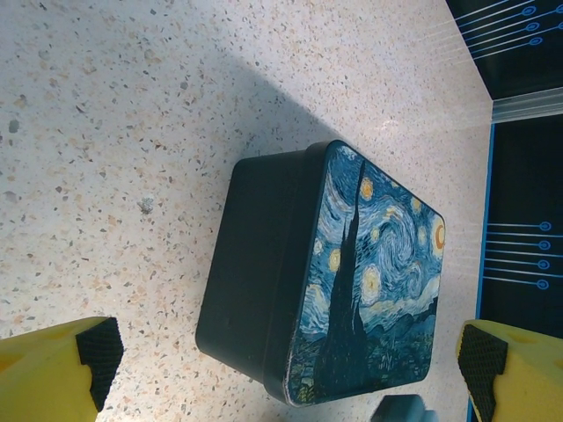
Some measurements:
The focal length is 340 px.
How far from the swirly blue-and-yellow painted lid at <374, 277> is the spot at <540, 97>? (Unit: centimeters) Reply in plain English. About 73.0cm apart.
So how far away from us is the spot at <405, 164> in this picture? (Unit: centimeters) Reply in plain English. Its depth is about 40.3cm.
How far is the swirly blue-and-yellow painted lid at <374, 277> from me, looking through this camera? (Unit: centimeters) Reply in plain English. Close to 19.9cm.
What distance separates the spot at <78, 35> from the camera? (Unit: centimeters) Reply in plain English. I'd estimate 15.4cm.
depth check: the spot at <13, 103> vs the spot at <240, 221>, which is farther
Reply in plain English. The spot at <240, 221> is more distant.
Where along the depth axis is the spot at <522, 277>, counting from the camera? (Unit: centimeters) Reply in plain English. About 64.8cm from the camera.
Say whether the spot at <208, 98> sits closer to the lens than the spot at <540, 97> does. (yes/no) Yes
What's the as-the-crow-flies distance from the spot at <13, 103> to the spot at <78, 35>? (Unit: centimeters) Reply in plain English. About 4.3cm.
